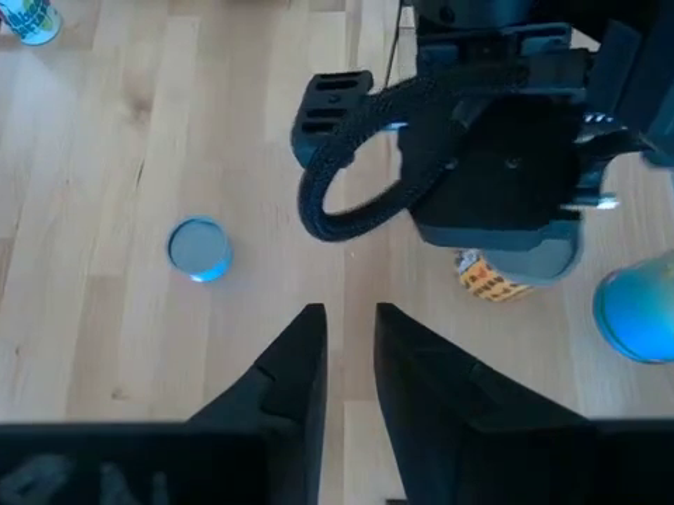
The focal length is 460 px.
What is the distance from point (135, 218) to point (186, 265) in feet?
0.324

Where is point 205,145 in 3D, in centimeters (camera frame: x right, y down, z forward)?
(-15.8, -12.8, 52.8)

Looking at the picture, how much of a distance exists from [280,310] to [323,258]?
73 mm

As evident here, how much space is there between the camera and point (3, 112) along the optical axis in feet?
1.773

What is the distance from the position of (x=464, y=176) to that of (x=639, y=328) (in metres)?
0.199

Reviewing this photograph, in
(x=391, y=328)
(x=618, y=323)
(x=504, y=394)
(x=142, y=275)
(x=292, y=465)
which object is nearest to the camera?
(x=292, y=465)

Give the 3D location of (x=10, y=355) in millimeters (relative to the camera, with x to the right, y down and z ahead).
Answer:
(-350, 111, 455)

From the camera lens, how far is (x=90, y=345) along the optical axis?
1.507ft

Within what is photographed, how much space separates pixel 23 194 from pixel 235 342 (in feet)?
1.043

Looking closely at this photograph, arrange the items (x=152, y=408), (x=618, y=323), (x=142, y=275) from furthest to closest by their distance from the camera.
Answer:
(x=142, y=275) → (x=152, y=408) → (x=618, y=323)

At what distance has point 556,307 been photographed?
13.63 inches

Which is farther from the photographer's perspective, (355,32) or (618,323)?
(355,32)

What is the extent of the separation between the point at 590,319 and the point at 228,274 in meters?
0.333

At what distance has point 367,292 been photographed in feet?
1.576

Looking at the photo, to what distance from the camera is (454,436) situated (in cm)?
6.3

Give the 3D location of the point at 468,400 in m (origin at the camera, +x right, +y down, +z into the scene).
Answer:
(0.018, 0.020, 0.064)

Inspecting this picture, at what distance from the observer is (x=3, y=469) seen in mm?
32

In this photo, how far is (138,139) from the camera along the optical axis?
53.0cm

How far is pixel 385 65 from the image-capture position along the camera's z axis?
0.562 meters

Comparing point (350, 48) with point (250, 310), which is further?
point (350, 48)

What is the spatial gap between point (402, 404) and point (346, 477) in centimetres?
39.2

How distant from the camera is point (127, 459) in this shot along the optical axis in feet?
0.105
